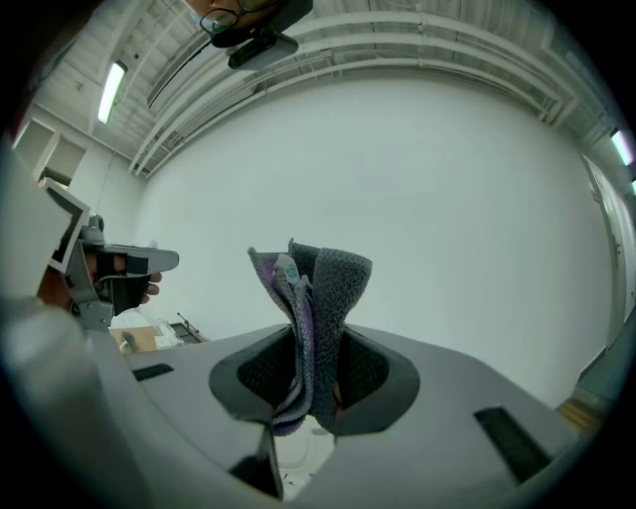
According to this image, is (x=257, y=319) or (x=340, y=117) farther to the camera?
(x=340, y=117)

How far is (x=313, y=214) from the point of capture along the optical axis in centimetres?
59.5

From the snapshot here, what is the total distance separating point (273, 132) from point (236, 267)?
2.923 feet

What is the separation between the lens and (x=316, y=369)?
82 mm

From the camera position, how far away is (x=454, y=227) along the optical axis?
42.8 centimetres

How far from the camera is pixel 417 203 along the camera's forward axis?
0.486 m

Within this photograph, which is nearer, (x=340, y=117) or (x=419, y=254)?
(x=419, y=254)

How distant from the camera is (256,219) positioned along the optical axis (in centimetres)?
67.6

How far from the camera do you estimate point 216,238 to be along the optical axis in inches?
29.10

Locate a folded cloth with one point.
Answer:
[316, 283]

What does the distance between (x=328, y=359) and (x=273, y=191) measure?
2.422 feet

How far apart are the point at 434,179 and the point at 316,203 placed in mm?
501

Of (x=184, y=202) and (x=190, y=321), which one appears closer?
(x=190, y=321)

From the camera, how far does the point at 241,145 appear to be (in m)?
0.901

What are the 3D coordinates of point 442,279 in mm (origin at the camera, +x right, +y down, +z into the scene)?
(411, 98, 409)

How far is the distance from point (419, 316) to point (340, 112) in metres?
1.101

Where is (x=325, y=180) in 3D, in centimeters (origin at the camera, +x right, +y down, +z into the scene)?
(2.8, -30.6, 61.9)

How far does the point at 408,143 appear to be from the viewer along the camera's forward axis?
54.5cm
